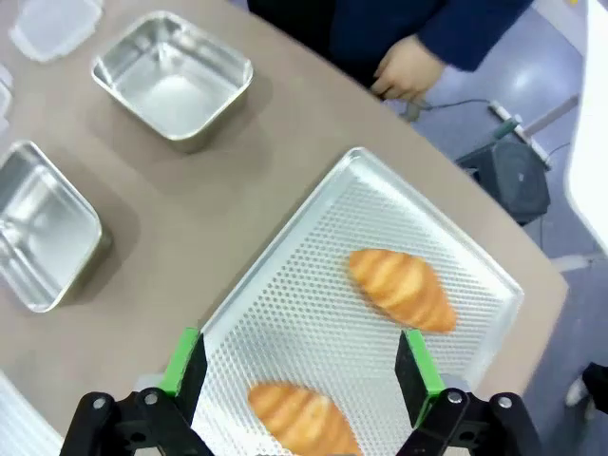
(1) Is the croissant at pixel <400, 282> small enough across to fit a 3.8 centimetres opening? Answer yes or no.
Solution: No
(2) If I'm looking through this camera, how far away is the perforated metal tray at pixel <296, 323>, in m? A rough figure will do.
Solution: It's roughly 0.36 metres from the lens.
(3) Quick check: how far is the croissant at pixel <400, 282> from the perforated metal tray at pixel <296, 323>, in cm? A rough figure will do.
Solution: Somewhere around 12 centimetres.
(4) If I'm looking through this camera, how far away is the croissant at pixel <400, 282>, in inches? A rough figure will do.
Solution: That's 13 inches.
